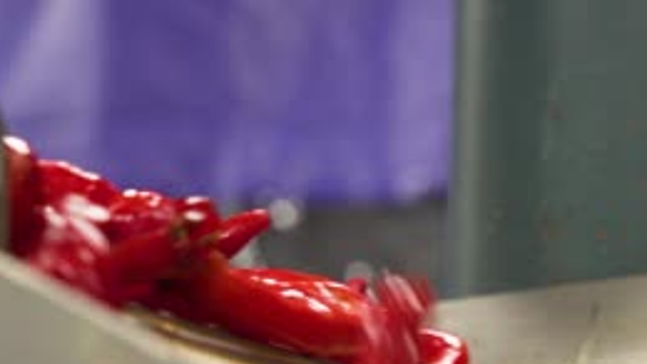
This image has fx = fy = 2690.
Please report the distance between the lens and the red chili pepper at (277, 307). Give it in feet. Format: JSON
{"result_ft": 4.7}

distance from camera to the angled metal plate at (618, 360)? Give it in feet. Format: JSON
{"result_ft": 5.7}

